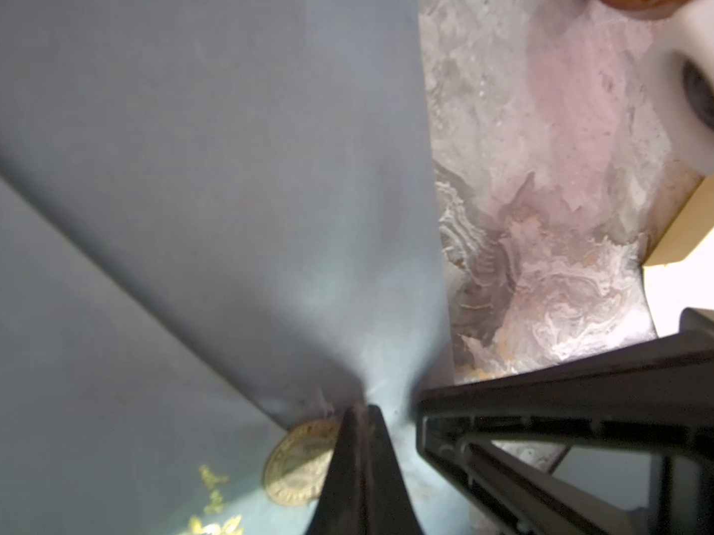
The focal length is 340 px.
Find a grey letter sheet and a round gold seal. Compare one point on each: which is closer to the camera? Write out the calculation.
Grey letter sheet: pixel (146, 142), depth ≈ 6.1 cm
Round gold seal: pixel (297, 466), depth ≈ 9.1 cm
Depths: 6.1 < 9.1
Closer: grey letter sheet
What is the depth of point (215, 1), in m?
0.062
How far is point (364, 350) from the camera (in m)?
0.093
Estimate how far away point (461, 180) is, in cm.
9.7
